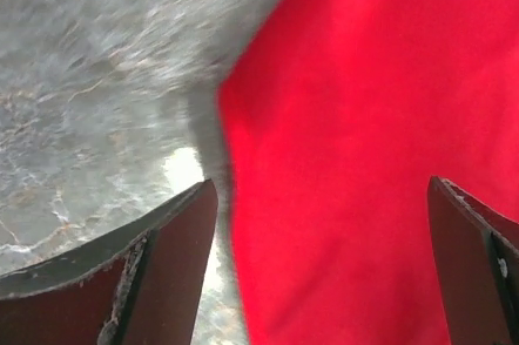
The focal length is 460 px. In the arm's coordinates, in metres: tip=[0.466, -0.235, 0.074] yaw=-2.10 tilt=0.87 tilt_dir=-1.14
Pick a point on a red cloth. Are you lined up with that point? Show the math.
Red cloth: at (466, 33)
Spot straight below the gripper: (239, 153)
Error right in the image ≈ 0.145 m
Error up in the image ≈ 0.051 m
Image right, in the arm's axes = (cos(yaw), sin(yaw)) = (cos(-2.10), sin(-2.10)) = (-0.505, -0.863)
Image up, in the arm's axes = (-sin(yaw), cos(yaw)) = (0.863, -0.505)
Move = error right · image right + error up · image up = 0.145 · (-0.505, -0.863) + 0.051 · (0.863, -0.505) = (-0.029, -0.151) m
Goal = tip + move = (0.466, -0.235) + (-0.029, -0.151) = (0.437, -0.386) m
Distance to move = √((-0.029)² + (-0.151)²) = 0.154 m
Lined up (within 0.02 m)? 0.154 ≥ 0.02, so no
